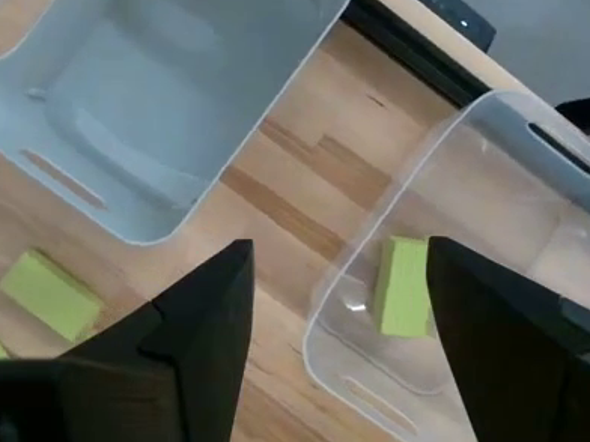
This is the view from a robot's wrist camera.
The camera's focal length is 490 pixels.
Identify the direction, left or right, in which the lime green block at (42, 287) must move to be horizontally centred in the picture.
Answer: right
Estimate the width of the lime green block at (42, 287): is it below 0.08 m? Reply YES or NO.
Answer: YES
